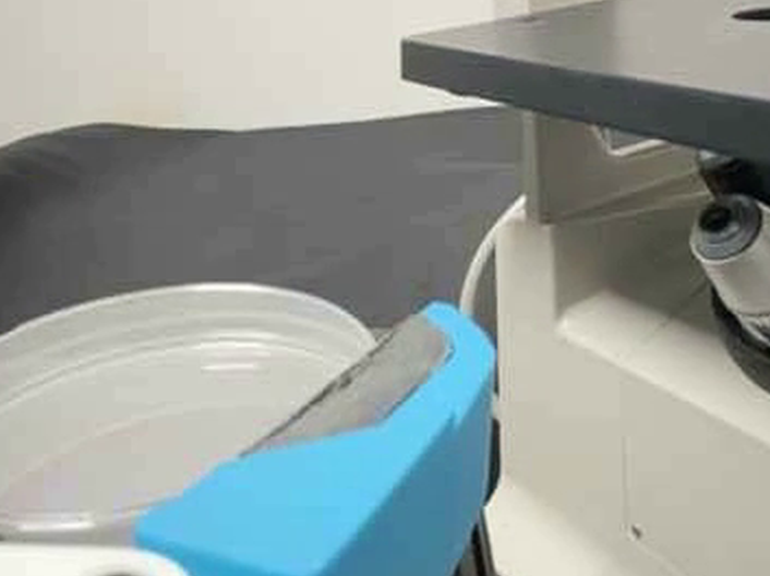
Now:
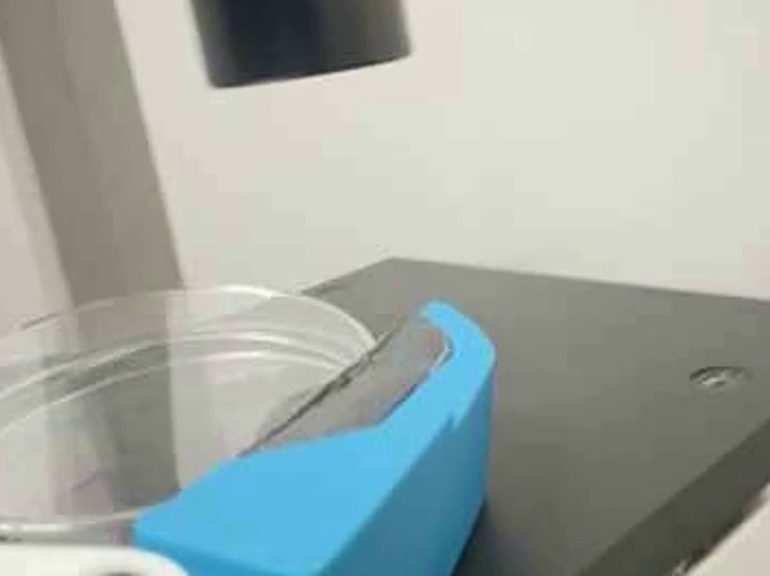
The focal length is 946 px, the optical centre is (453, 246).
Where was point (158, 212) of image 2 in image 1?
out of view
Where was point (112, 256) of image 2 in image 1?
out of view
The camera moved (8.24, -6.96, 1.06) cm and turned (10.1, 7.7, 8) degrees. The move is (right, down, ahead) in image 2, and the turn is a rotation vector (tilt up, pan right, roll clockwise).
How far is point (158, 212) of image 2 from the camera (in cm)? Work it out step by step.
Match in image 1: out of view, so can't triangulate
Estimated depth ≈ 31.1 cm
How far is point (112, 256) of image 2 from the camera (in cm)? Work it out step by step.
Match in image 1: out of view, so can't triangulate
Estimated depth ≈ 30.4 cm
